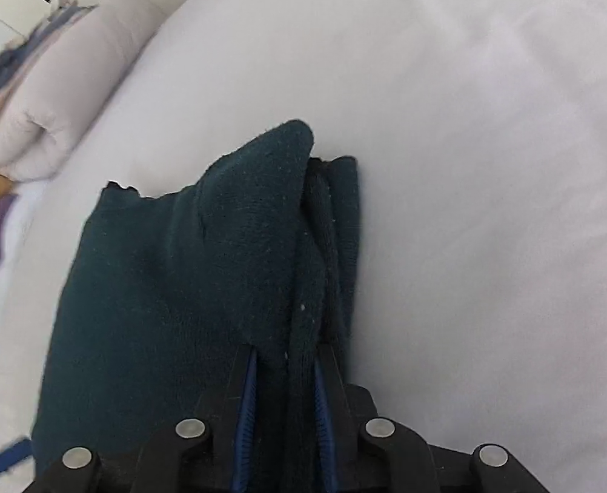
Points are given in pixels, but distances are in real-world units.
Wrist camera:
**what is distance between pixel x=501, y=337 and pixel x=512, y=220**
roughly 1.5 inches

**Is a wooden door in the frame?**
no

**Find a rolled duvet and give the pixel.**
x=53, y=77

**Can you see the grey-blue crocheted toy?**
no

